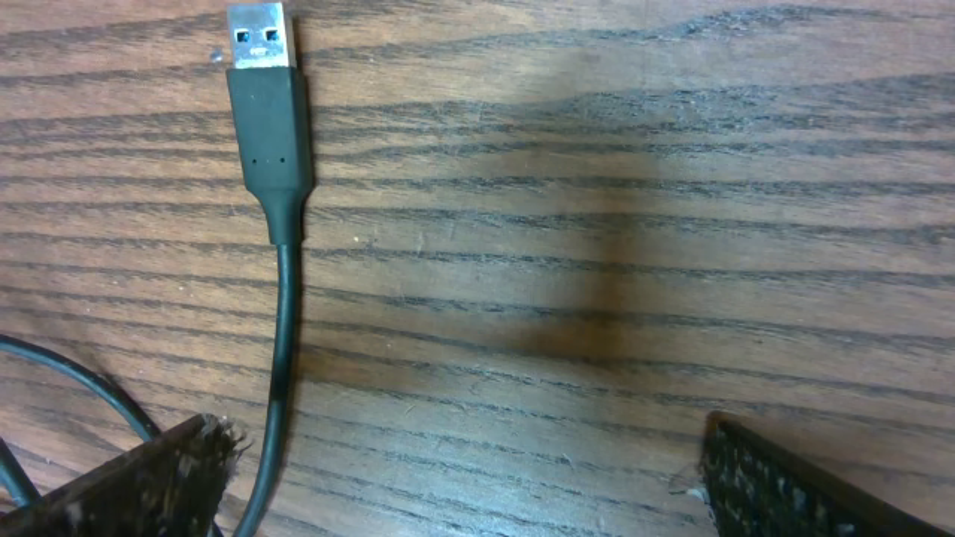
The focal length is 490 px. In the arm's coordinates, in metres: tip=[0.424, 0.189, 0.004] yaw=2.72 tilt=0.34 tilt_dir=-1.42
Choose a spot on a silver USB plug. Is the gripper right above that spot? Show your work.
Silver USB plug: pixel (273, 42)
Spot straight below the gripper: (483, 416)
Error right in the picture ≈ -0.043 m
Error up in the picture ≈ 0.078 m
Picture right, in the arm's axes = (cos(yaw), sin(yaw)) = (cos(2.72), sin(2.72)) = (-0.912, 0.409)
Picture up, in the arm's axes = (-sin(yaw), cos(yaw)) = (-0.409, -0.912)
Move = error right × picture right + error up × picture up = -0.043 × (-0.912, 0.409) + 0.078 × (-0.409, -0.912) = (0.007, -0.089) m
Target = tip + move = (0.424, 0.189) + (0.007, -0.089) = (0.431, 0.100) m
Distance to move = √(0.007² + (-0.089)²) = 0.089 m
Lined up (within 0.02 m)? 0.089 ≥ 0.02, so no
